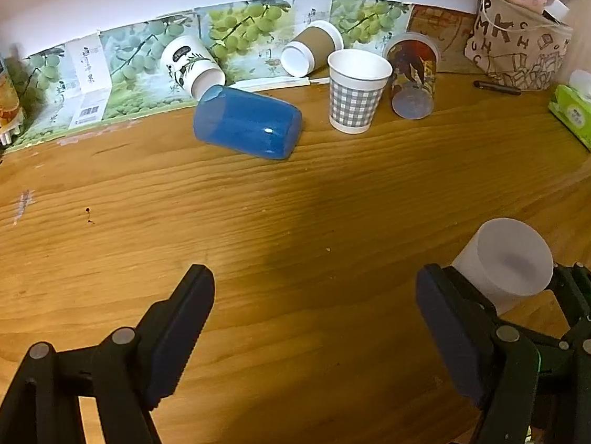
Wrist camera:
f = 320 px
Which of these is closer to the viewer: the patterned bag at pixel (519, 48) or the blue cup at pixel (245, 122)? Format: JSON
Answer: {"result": "blue cup"}
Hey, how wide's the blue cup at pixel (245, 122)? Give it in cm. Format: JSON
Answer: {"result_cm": 6.1}
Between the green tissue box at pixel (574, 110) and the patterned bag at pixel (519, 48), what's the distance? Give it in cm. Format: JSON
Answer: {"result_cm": 15.2}
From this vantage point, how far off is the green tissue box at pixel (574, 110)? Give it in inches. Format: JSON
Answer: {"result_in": 16.9}
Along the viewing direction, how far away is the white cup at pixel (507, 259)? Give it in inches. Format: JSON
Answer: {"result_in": 7.0}
